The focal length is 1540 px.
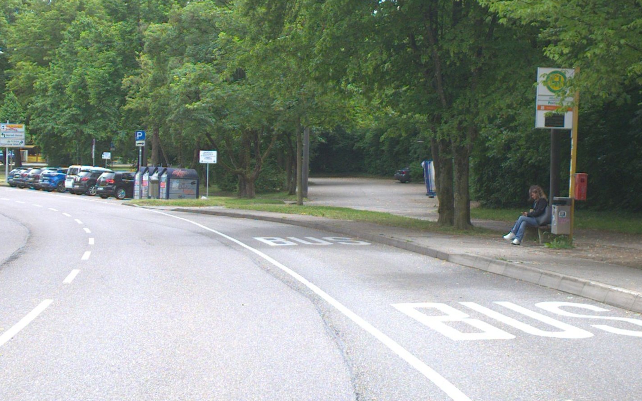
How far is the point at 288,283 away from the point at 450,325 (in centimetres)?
557

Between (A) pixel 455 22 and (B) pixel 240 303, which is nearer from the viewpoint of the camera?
(B) pixel 240 303

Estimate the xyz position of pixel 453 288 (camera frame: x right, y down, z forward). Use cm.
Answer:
(168, 112, 1972)

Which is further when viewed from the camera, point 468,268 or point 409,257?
point 409,257

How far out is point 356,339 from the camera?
14053mm

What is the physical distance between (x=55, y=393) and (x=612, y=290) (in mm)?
9271

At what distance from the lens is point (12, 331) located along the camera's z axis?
1461cm

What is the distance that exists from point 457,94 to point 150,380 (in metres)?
27.9

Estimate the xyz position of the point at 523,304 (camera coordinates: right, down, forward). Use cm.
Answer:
(229, 117, 1755)

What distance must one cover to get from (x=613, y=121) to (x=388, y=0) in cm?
1582

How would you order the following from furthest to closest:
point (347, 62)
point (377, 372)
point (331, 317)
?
1. point (347, 62)
2. point (331, 317)
3. point (377, 372)

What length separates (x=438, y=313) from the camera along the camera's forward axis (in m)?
16.5

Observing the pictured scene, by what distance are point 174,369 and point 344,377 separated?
132cm

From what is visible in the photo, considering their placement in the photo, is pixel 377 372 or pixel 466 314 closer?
pixel 377 372

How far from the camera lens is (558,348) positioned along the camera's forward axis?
13.4 meters

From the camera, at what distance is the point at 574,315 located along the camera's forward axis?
16334mm

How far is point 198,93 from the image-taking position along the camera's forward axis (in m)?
64.6

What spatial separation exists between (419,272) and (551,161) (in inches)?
1336

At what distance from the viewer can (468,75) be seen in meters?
38.7

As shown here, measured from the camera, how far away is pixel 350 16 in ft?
126

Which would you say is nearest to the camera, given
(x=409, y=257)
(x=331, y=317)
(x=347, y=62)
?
(x=331, y=317)

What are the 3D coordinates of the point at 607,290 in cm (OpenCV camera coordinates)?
(337, 106, 1825)

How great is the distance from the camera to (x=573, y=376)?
11.6m
